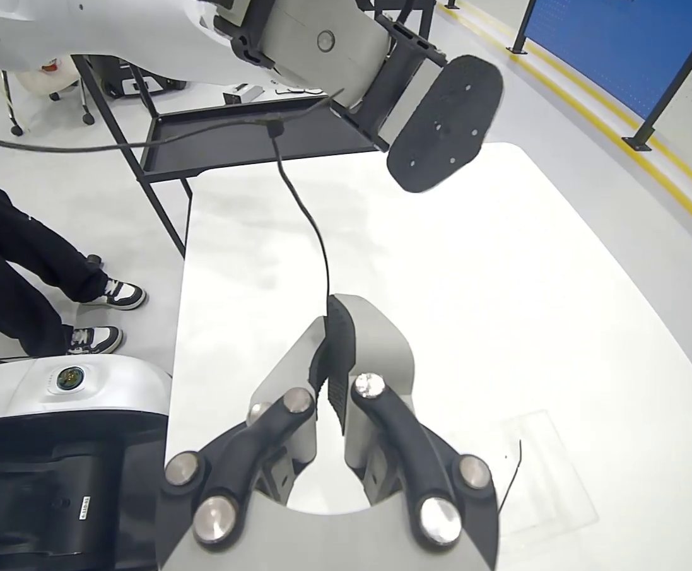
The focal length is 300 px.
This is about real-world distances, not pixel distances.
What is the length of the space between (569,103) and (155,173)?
2355 mm

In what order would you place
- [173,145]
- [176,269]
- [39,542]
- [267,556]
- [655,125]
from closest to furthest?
[267,556]
[39,542]
[173,145]
[176,269]
[655,125]

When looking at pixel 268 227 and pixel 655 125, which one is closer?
pixel 268 227

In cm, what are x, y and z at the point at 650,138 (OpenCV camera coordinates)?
(163.7, -79.2, 159.9)

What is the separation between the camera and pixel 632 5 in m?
1.50

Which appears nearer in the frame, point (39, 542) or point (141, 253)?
point (39, 542)

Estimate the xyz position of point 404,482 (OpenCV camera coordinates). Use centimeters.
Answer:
(1.2, 4.2, 6.3)

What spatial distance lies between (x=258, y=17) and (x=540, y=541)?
1.326ft

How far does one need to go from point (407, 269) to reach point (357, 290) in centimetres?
7.4

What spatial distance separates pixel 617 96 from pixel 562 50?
0.56 m

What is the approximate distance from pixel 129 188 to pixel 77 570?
1299 millimetres

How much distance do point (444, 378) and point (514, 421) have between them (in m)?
0.08

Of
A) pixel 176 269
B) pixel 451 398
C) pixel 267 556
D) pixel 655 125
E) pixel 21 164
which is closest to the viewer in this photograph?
pixel 267 556

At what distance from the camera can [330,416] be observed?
29.2 cm

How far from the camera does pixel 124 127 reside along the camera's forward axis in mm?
1467

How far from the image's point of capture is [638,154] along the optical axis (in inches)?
61.61

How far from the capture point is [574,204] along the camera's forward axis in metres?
1.38

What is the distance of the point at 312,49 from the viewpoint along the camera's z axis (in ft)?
0.48

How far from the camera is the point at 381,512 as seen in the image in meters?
0.06

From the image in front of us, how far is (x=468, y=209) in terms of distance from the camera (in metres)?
0.47

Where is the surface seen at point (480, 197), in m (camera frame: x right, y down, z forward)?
(0.208, -0.134, 0.490)

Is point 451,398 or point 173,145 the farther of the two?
point 173,145

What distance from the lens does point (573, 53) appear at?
190.6 centimetres
